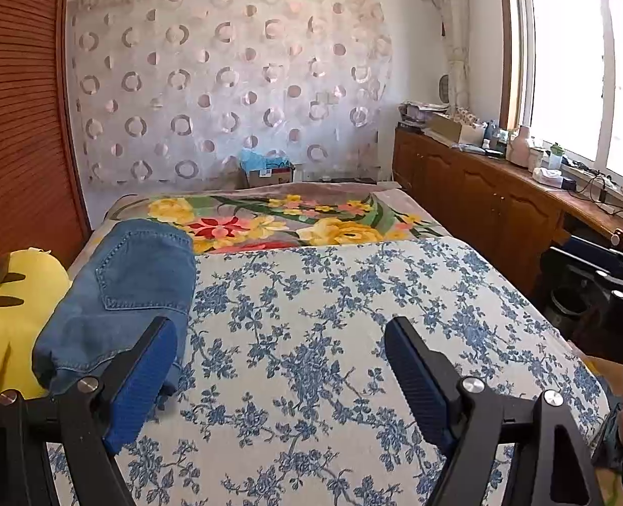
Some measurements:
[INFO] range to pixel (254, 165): 202.0 centimeters.
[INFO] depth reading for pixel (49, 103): 73.3 centimeters.
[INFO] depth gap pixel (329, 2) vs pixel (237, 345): 135.6 centimeters.
